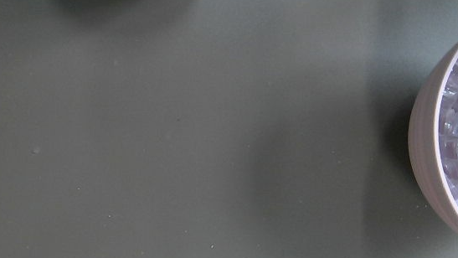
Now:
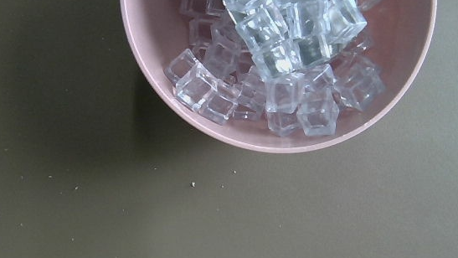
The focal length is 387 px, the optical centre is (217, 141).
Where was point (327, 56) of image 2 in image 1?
out of view
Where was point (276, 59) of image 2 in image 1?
out of view
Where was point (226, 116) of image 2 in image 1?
out of view
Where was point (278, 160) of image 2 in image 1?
out of view
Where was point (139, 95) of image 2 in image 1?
[368, 205]
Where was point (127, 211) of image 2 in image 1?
out of view
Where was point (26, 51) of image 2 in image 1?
[263, 165]
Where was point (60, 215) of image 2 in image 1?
out of view
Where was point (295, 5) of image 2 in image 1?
out of view
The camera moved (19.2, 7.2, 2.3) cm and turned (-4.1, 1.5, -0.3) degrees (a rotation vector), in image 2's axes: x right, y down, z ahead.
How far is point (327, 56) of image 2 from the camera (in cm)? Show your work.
Match in image 1: out of view, so can't triangulate
Depth ≈ 26.3 cm
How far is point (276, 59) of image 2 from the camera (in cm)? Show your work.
Match in image 1: out of view, so can't triangulate
Depth ≈ 25.5 cm
